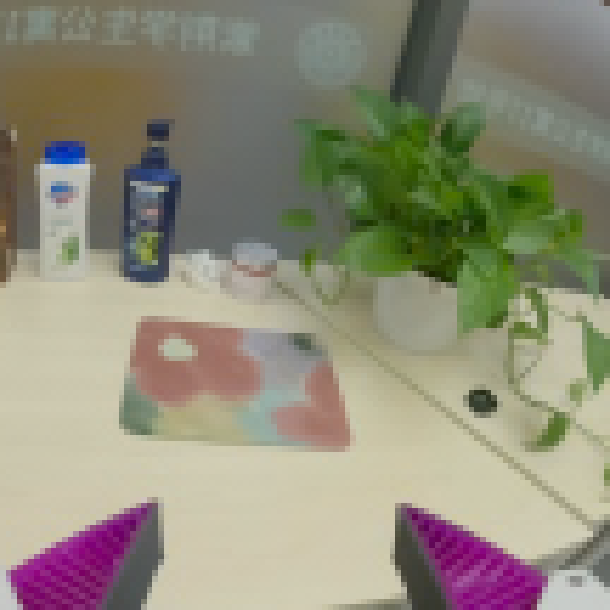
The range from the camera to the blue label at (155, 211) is 653 mm.
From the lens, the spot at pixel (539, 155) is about 979 mm away.
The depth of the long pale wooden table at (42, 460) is 412 mm.
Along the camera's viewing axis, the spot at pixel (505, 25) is 790 mm out.
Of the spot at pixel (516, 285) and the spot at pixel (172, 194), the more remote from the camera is the spot at pixel (172, 194).
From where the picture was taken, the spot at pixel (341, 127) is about 859 mm away.
